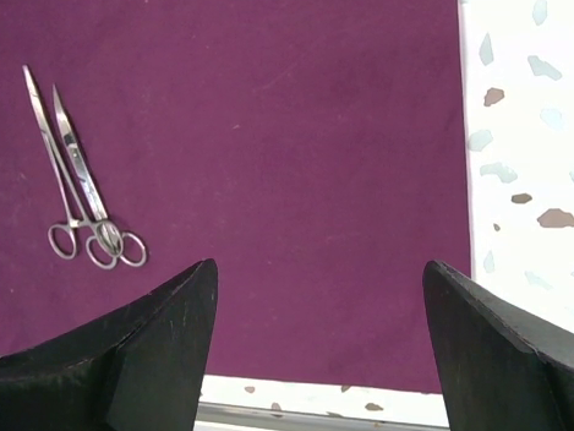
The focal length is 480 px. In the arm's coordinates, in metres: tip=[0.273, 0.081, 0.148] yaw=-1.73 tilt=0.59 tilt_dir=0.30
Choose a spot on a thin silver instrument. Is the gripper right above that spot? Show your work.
Thin silver instrument: pixel (111, 240)
Going straight down, the gripper lands at: (389, 165)
Gap right in the picture ≈ -0.199 m
Gap up in the picture ≈ -0.071 m
Picture right, in the arm's axes = (cos(yaw), sin(yaw)) = (cos(-1.73), sin(-1.73)) = (-0.159, -0.987)
Picture up, in the arm's axes = (-sin(yaw), cos(yaw)) = (0.987, -0.159)
Move = gap right × picture right + gap up × picture up = -0.199 × (-0.159, -0.987) + (-0.071) × (0.987, -0.159) = (-0.038, 0.208) m
New position = tip + move = (0.273, 0.081) + (-0.038, 0.208) = (0.235, 0.289) m
Length of the move = √((-0.038)² + 0.208²) = 0.211 m
Lined up (within 0.02 m)? 0.211 ≥ 0.02, so no
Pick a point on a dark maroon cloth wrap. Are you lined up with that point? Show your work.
Dark maroon cloth wrap: pixel (256, 72)
Going straight down, the gripper lands at: (389, 165)
Gap right in the picture ≈ -0.078 m
Gap up in the picture ≈ 0.048 m
Picture right, in the arm's axes = (cos(yaw), sin(yaw)) = (cos(-1.73), sin(-1.73)) = (-0.159, -0.987)
Picture up, in the arm's axes = (-sin(yaw), cos(yaw)) = (0.987, -0.159)
Move = gap right × picture right + gap up × picture up = -0.078 × (-0.159, -0.987) + 0.048 × (0.987, -0.159) = (0.060, 0.069) m
New position = tip + move = (0.273, 0.081) + (0.060, 0.069) = (0.333, 0.150) m
Length of the move = √(0.060² + 0.069²) = 0.091 m
Lined up (within 0.02 m)? 0.091 ≥ 0.02, so no
